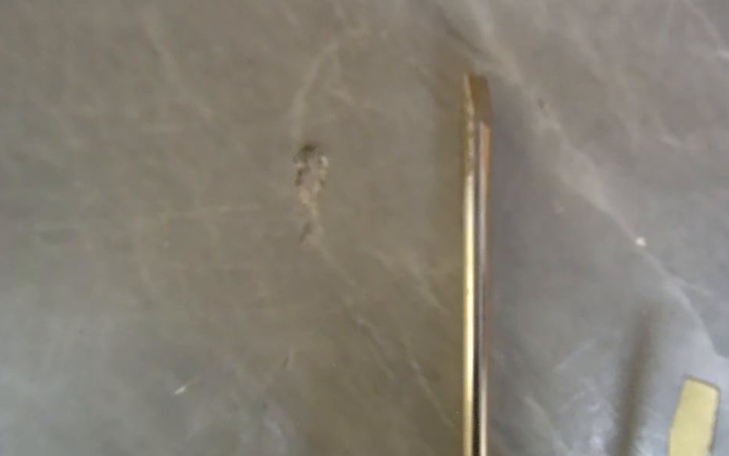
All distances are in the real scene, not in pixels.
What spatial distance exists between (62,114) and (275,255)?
0.037m

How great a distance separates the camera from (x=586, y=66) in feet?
0.260

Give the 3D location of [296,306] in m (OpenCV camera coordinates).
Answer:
(-0.011, 0.013, 0.091)

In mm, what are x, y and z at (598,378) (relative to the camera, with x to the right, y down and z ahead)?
(42, 25, 85)

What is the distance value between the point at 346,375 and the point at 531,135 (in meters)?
0.049

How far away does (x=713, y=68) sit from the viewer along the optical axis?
0.076 m

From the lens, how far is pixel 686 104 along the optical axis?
0.078 metres

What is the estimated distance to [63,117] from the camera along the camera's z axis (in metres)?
0.092

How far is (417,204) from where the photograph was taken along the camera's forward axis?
0.086 meters

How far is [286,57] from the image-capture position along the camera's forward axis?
0.086 metres

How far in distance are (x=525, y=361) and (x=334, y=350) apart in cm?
3.3

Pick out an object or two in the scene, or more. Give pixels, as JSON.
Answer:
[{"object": "clear-handled screwdriver", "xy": [475, 313]}]

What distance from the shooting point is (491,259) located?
0.279 feet

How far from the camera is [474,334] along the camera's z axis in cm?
8.7
